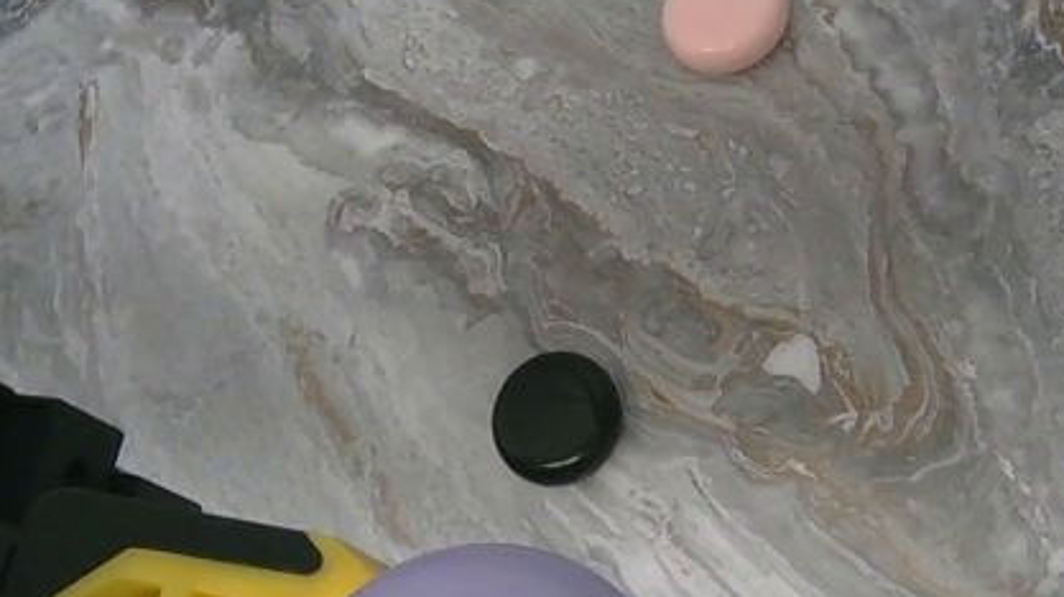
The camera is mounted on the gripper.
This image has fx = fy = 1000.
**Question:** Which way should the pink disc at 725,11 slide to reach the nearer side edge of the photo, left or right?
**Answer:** right

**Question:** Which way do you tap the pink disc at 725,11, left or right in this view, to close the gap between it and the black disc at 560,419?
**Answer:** left

